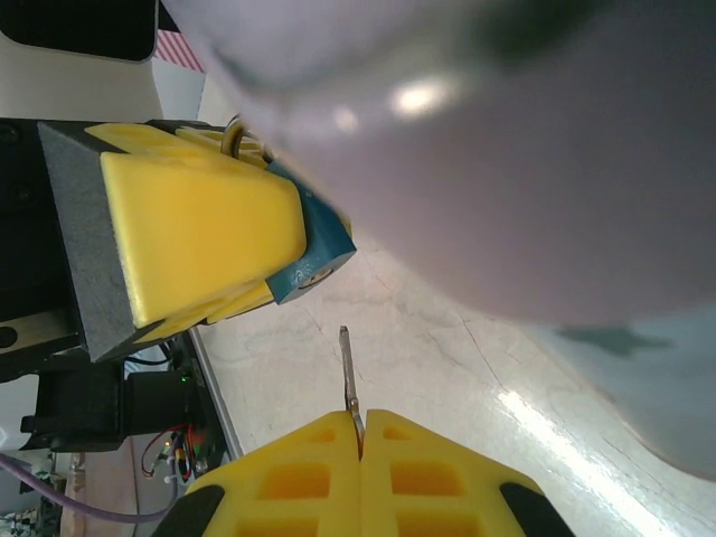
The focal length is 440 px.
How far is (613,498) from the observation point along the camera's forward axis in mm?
126

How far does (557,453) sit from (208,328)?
1.275 ft

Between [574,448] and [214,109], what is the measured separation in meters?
0.508

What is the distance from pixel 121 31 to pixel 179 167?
75 mm

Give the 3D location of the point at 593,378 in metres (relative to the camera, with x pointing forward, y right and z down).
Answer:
(0.130, 0.072, 0.032)

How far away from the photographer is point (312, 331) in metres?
0.279

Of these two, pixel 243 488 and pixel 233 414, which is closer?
pixel 243 488

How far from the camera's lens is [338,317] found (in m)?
0.255

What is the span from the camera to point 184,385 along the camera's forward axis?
453 mm

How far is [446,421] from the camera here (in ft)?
0.593

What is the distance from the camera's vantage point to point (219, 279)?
0.085 m

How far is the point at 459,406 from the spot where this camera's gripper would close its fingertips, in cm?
9.5

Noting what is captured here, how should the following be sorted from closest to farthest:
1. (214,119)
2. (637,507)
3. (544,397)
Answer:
(637,507), (544,397), (214,119)

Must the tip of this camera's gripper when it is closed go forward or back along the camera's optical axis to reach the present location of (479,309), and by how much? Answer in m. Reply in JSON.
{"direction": "forward", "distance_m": 0.071}

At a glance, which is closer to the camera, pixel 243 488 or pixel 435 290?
pixel 243 488

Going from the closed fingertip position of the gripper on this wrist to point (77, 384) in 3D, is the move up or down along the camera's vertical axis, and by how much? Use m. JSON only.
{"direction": "down", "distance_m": 0.067}

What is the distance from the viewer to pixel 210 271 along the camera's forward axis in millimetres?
84

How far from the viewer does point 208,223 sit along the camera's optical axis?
0.272 feet

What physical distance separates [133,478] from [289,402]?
0.575 meters

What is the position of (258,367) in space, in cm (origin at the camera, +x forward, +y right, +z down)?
(34.4, -7.3, 7.6)

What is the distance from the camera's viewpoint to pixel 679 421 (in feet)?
0.374

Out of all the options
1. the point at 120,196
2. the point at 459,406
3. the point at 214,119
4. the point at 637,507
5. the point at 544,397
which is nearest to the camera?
the point at 120,196

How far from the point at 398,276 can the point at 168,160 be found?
5.63 inches

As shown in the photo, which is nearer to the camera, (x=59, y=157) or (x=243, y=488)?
(x=243, y=488)

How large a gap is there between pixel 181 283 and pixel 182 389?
40.9cm

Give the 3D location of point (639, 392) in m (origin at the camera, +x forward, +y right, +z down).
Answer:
(0.121, 0.080, 0.034)

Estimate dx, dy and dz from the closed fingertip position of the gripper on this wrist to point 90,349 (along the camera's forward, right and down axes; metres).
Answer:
(0.015, -0.066, -0.015)
